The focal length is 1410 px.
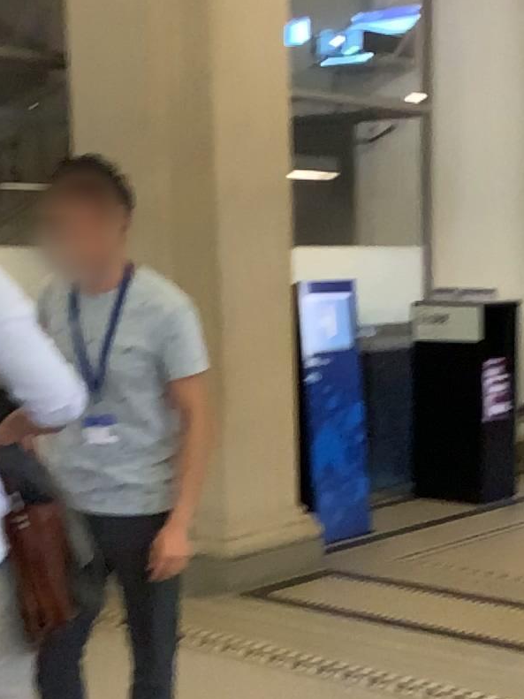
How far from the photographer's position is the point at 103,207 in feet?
11.5

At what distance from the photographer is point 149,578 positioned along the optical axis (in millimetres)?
3585

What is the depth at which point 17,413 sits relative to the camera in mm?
2921

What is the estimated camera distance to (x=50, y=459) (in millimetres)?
3373
